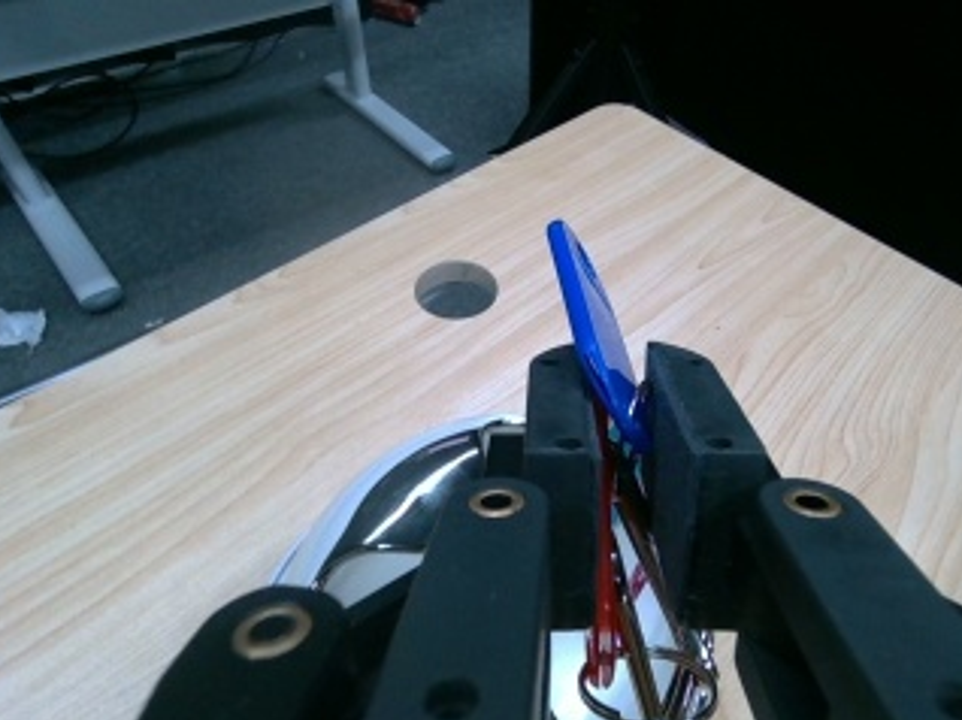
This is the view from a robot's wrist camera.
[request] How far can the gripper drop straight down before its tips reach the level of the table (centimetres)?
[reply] 19.3
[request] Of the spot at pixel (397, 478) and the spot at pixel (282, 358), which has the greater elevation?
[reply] spot at pixel (397, 478)
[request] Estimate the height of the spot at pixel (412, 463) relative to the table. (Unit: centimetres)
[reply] 11.9
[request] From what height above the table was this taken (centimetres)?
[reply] 28.5
